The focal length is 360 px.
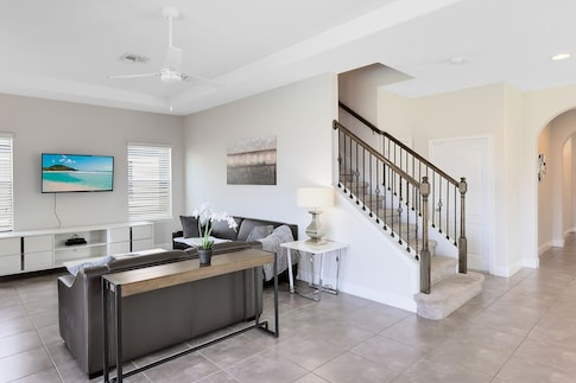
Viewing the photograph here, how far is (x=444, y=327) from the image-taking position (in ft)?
11.9

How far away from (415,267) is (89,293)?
3.19m

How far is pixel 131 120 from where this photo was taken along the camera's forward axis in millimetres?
6782

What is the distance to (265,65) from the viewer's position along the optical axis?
15.0 ft

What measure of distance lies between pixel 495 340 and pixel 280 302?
2125 millimetres

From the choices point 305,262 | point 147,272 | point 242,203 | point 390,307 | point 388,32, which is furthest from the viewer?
point 242,203

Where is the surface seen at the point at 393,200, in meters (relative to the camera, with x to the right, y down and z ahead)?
(1.66, 0.14, 5.90)

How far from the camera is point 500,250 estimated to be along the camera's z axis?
219 inches

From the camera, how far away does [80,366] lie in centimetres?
274

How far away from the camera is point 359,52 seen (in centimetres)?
394

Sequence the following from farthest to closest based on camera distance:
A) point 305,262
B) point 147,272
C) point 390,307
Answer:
point 305,262, point 390,307, point 147,272

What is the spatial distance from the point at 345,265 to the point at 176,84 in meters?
3.85

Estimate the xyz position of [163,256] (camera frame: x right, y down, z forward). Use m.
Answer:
(-1.04, 0.54, 2.97)

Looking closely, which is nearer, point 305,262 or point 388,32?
point 388,32

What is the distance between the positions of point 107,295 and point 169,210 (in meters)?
5.05

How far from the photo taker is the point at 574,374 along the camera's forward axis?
283 centimetres

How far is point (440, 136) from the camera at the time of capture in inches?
242

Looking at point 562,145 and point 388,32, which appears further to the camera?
point 562,145

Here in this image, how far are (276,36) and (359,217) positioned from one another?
2.32m

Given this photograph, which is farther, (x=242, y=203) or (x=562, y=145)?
(x=562, y=145)

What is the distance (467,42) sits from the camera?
147 inches

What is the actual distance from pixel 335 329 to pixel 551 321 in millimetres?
2146

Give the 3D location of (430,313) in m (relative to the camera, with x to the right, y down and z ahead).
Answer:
(1.44, 1.24, 3.85)
